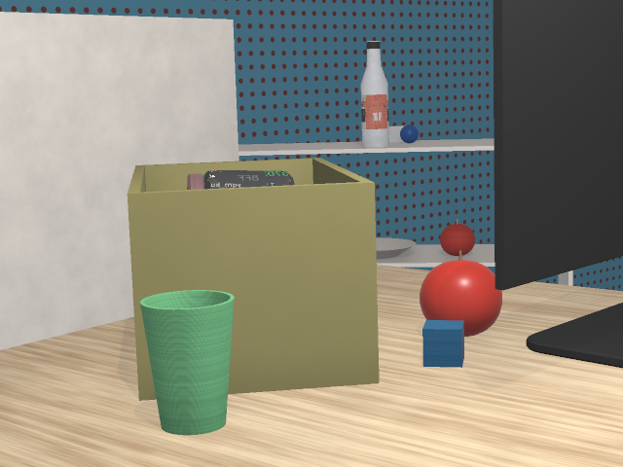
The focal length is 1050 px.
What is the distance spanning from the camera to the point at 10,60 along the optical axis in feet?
4.223

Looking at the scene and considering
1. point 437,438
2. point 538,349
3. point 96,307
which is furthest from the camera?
point 96,307

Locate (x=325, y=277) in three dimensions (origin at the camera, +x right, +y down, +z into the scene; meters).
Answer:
(0.012, 0.036, 0.868)

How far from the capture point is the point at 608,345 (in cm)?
94.5

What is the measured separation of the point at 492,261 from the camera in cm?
229.6

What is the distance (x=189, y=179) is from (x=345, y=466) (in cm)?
38.3

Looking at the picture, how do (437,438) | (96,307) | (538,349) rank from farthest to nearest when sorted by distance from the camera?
(96,307)
(538,349)
(437,438)

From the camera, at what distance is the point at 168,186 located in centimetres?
112.8

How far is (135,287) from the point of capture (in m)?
0.847

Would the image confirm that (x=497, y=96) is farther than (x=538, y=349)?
No

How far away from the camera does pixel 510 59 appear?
78.2 cm

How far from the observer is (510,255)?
803mm

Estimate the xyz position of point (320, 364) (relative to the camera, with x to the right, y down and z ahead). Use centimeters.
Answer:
(0.8, 10.9, 87.7)

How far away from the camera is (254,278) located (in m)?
0.859

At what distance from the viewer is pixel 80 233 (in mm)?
1387

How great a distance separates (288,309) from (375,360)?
86 millimetres

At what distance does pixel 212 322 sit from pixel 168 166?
15.75 inches

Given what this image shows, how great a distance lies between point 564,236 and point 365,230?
162 millimetres

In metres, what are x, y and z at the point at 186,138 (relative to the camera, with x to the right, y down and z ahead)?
(-0.181, -0.137, 1.521)

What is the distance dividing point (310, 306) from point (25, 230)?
1.902 ft

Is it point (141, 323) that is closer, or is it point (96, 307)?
point (141, 323)

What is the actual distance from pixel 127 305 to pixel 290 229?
0.653 metres

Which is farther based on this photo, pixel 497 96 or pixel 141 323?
pixel 141 323
